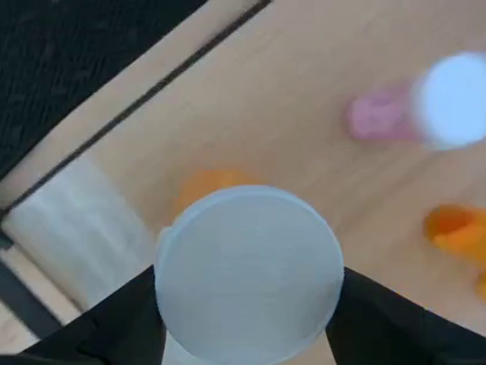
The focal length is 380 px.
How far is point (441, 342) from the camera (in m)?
0.06
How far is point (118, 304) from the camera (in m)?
0.08
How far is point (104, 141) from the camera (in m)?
0.16
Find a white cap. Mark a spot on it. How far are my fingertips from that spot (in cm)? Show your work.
Where the fingertips would meet: at (241, 282), depth ≈ 11.0 cm
White cap: at (463, 100), depth ≈ 10.8 cm
Ahead = object depth - fingertip depth = 10.8 - 11.0 = -0.2 cm
Right of the fingertips ≈ 6.3 cm
Down from the fingertips ≈ -5.2 cm
Straight-line distance = √(ahead² + right² + down²) = √((-0.2)² + 6.3² + (-5.2)²) = 8.2 cm
